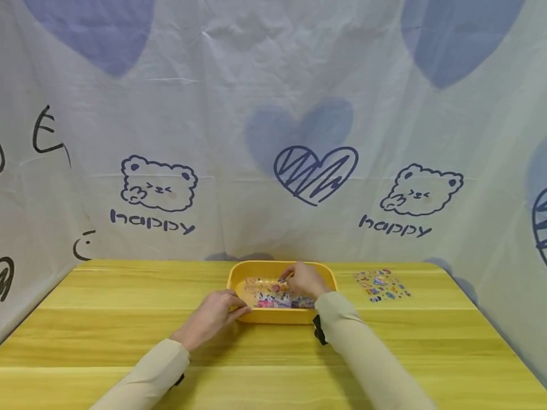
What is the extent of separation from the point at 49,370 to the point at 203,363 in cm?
25.9

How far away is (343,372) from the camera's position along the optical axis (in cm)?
51.8

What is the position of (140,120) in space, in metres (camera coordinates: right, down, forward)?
(-0.271, -0.189, 0.583)

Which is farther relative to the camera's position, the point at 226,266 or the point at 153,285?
the point at 226,266

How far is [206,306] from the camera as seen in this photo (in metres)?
0.507

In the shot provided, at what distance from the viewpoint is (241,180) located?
65.2cm

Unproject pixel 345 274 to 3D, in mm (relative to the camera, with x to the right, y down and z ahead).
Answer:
(195, 209, 781)

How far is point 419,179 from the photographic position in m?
0.675

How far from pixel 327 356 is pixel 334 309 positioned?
0.164 m

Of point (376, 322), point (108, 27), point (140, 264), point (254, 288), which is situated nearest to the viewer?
point (108, 27)

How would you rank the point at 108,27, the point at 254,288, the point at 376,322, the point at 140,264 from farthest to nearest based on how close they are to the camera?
the point at 140,264 > the point at 254,288 > the point at 376,322 > the point at 108,27

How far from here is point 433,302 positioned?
687 millimetres

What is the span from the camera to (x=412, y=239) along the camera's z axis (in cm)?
77.8

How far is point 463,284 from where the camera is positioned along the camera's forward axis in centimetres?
73.2

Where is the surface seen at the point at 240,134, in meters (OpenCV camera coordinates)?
(-0.068, -0.159, 0.584)

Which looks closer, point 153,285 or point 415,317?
point 415,317

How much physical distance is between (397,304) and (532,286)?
25.7cm

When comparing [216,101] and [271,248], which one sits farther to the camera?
[271,248]

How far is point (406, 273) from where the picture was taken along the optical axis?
785 millimetres

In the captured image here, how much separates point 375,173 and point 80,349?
0.717 metres

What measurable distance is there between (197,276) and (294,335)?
305 mm

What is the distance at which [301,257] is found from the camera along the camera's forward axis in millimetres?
804

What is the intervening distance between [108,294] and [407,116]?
793 mm
